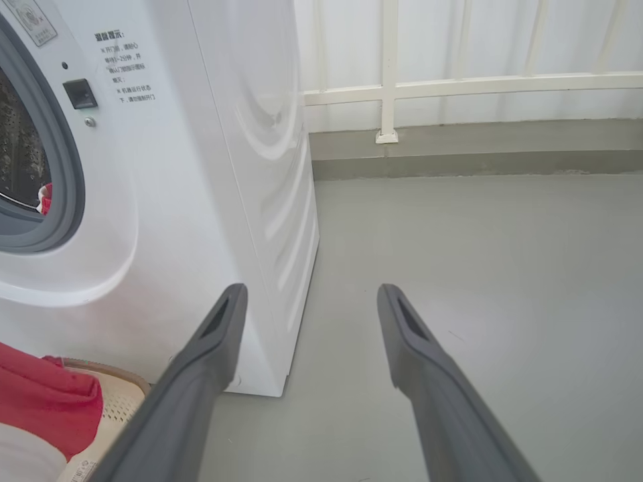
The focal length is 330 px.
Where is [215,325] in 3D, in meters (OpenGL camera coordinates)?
(-0.030, -0.023, -0.088)

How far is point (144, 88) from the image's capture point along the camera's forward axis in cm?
24.0

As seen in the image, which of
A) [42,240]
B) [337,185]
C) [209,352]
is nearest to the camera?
[209,352]

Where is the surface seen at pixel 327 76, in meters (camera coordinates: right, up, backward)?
(0.016, 0.555, -1.160)

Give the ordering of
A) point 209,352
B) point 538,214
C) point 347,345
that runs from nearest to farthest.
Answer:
point 209,352 < point 347,345 < point 538,214

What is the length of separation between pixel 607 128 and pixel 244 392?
1.360 m

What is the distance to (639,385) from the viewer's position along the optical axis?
502 mm

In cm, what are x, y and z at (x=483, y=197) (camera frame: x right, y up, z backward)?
(46.7, 12.5, -98.9)

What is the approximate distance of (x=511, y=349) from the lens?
0.577m

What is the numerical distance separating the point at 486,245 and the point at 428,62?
0.640 meters

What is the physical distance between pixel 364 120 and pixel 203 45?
1.051 meters

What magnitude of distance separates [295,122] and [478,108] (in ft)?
2.978

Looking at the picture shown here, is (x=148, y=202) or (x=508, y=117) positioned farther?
(x=508, y=117)

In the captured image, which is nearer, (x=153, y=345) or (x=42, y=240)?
(x=42, y=240)

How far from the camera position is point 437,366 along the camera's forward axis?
0.250ft

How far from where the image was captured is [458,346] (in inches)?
23.20

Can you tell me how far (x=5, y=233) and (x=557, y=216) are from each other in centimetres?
113.2

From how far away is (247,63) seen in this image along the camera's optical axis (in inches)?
14.59

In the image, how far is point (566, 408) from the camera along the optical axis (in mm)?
486

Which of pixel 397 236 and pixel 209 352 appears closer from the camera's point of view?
pixel 209 352

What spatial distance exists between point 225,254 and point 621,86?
1282 mm

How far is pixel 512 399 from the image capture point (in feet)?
1.652

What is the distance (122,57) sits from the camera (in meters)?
0.229
